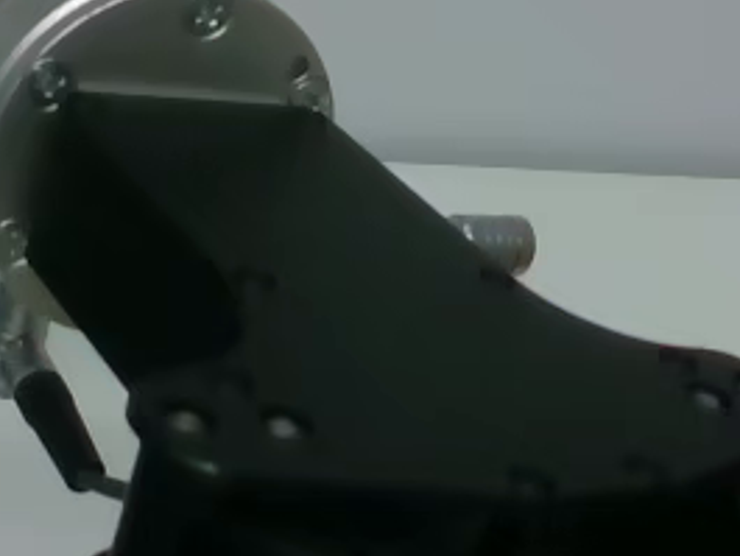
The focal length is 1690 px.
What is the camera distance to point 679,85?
74.3cm

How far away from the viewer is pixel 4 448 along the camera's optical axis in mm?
506

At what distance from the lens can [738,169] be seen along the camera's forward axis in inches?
30.19

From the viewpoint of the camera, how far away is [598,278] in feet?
2.136

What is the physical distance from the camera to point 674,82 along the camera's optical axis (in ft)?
2.432

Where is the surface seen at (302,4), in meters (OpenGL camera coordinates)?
(-0.028, 0.113, -0.701)

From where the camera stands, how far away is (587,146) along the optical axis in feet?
2.464

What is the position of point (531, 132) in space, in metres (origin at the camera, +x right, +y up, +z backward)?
(0.071, 0.064, -0.744)

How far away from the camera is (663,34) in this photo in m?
0.730

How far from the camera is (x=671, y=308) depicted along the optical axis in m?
0.633

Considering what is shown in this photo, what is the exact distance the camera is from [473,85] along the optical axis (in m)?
0.729
